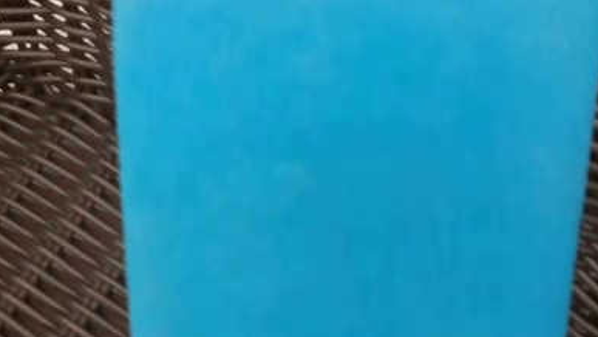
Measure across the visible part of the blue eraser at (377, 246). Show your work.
Actual size ≈ 4.9 cm
Opposite edges: (125, 246), (575, 246)
Apparent size = 575 − 125 = 450 px
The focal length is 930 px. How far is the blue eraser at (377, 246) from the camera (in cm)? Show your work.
Distance from the camera = focal length × actual size ÷ apparent size = 930 × 4.9 ÷ 450 = 10.1 cm
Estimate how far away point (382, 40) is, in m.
0.094
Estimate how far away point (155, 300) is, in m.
0.103
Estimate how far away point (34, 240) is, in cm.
29.2
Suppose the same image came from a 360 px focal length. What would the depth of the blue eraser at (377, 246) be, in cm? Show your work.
Distance from the camera = focal length × actual size ÷ apparent size = 360 × 4.9 ÷ 450 = 3.9 cm
